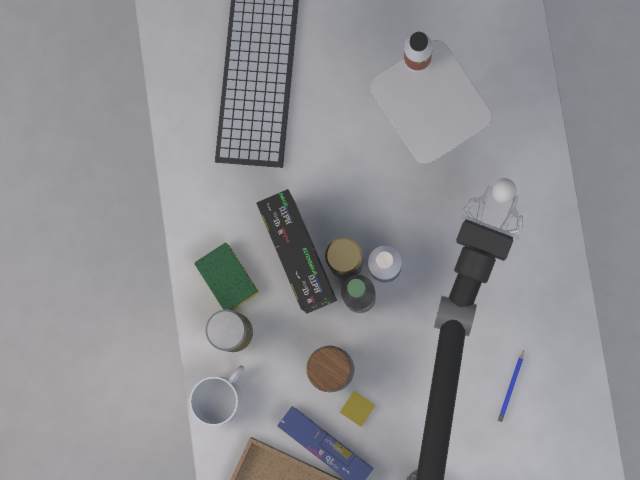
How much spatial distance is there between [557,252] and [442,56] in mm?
439

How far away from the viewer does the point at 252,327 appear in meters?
2.287

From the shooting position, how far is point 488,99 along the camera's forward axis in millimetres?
2315

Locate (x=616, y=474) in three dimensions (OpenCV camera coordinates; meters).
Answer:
(0.538, 0.425, 2.221)

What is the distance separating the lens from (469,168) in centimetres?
230.2

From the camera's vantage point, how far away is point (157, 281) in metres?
3.208

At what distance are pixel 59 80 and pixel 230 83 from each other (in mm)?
1100

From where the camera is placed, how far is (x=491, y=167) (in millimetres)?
2300

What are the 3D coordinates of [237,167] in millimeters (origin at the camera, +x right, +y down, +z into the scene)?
(-157, -138, 2329)

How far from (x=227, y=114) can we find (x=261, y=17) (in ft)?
0.652

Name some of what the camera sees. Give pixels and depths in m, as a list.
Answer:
- sponge [226,277]: 2.269 m
- pencil [511,387]: 2.242 m

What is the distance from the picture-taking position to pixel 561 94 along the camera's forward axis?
125.98 inches

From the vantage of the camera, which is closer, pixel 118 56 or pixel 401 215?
pixel 401 215

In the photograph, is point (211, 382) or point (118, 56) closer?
point (211, 382)

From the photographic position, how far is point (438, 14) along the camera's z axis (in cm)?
234.0

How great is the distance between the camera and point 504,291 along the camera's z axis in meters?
2.272

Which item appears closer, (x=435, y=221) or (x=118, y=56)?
(x=435, y=221)

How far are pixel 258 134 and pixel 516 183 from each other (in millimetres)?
494
